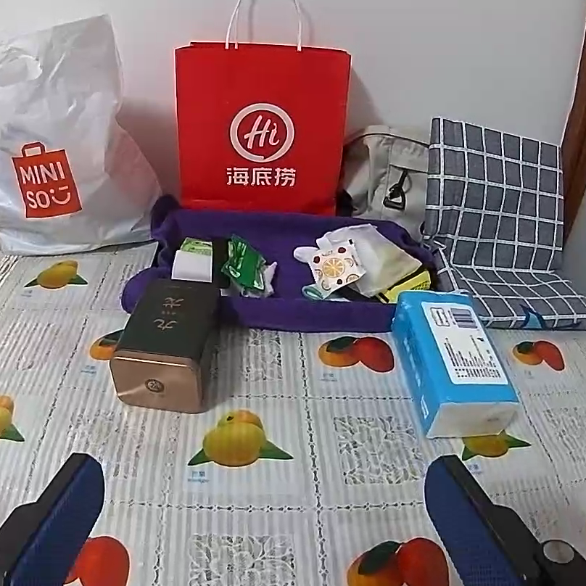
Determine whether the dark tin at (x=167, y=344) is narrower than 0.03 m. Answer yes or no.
no
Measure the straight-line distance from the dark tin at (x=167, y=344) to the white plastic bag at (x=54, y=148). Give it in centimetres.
29.7 cm
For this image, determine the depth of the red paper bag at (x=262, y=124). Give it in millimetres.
547 mm
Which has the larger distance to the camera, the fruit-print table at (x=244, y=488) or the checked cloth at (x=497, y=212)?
the checked cloth
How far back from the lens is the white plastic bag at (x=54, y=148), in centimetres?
45.7 cm
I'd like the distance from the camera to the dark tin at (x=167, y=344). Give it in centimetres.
38.2 cm
